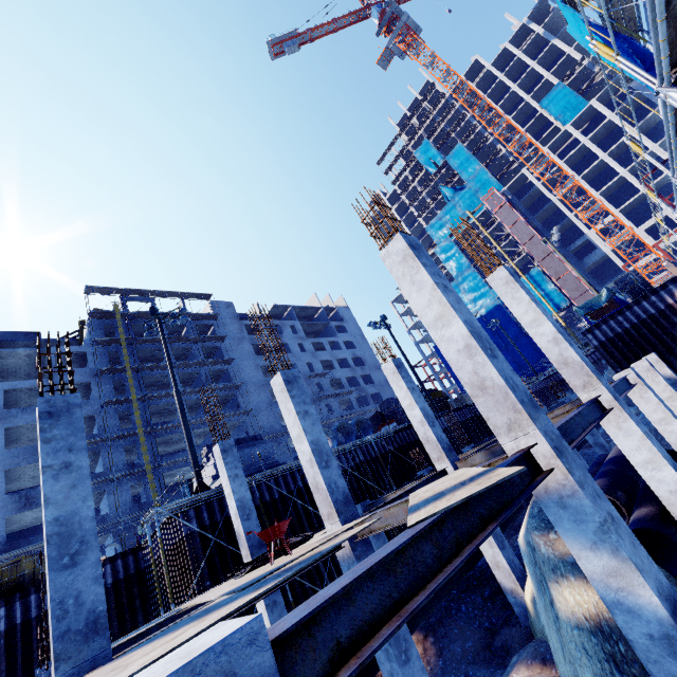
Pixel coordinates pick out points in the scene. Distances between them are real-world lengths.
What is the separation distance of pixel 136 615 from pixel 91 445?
2214 centimetres

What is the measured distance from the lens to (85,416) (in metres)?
35.3

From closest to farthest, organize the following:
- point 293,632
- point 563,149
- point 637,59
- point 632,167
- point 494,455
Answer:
point 293,632 < point 494,455 < point 637,59 < point 632,167 < point 563,149

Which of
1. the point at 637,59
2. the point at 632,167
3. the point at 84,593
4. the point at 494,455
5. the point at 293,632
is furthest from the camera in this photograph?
the point at 632,167

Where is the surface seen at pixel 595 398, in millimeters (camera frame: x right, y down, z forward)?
(5959, 1388, 7863)

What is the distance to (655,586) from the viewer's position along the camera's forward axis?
4.01 meters

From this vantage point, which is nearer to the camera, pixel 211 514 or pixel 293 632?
pixel 293 632

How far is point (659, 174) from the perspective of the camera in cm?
4966

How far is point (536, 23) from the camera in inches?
2506

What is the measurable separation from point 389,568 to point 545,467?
328cm

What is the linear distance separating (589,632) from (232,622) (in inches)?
262

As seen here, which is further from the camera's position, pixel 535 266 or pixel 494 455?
pixel 535 266

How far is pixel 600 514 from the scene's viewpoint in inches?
169

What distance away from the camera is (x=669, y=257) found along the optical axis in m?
43.4

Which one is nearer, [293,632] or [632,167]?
[293,632]

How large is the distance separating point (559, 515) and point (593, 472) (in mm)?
9142

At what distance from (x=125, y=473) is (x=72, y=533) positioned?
34.1 meters

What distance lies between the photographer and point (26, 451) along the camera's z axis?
31.0 meters

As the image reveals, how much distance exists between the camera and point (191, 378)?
4738cm

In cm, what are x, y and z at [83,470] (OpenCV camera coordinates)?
(-427, 220, 566)

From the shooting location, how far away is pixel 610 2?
16969mm

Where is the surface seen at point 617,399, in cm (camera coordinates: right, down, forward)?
(672, 147, 816)

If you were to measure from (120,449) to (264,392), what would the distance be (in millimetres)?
19026
